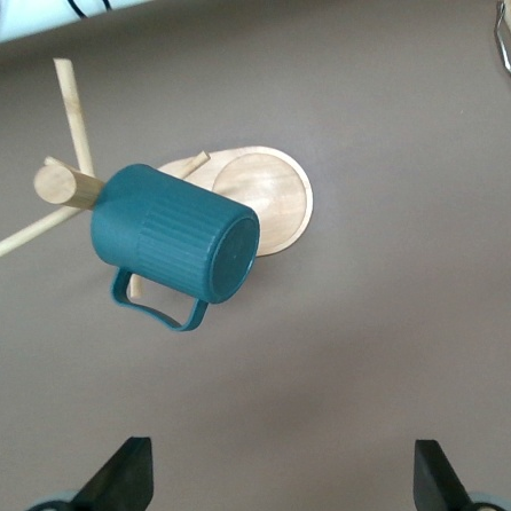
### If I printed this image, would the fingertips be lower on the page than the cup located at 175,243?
yep

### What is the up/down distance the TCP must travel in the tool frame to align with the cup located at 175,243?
up by 75 mm

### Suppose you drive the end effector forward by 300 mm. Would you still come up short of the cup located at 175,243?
nope

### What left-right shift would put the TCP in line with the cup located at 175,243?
left by 84 mm

